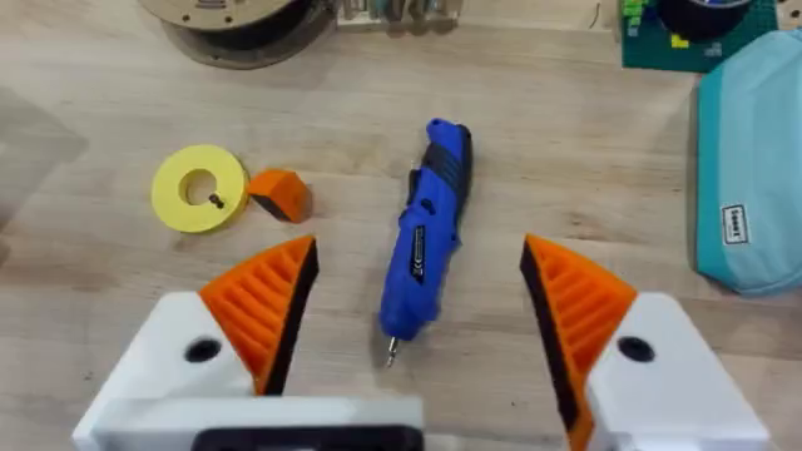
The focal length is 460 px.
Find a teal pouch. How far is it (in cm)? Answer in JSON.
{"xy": [752, 163], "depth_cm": 37.9}
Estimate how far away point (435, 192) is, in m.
0.401
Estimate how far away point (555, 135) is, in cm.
45.4
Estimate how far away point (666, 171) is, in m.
0.440
